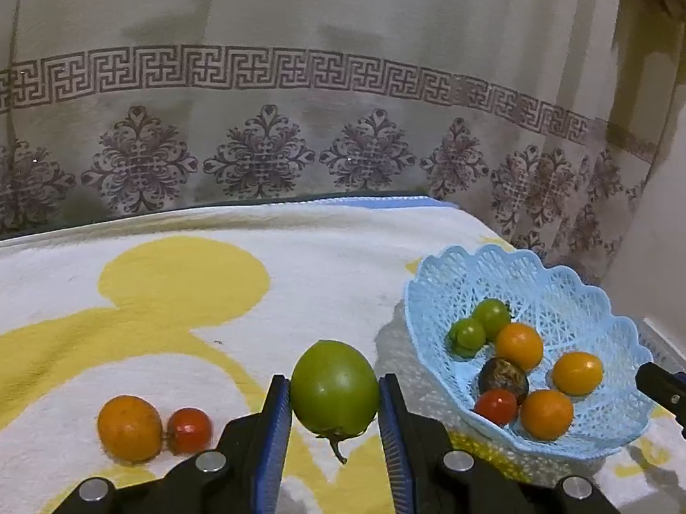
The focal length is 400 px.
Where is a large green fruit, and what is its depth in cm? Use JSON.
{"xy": [334, 396], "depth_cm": 11.1}
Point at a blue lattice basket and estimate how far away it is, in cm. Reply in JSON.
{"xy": [588, 311], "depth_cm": 30.6}
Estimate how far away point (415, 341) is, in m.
0.23
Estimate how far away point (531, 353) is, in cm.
27.2
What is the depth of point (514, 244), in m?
0.67
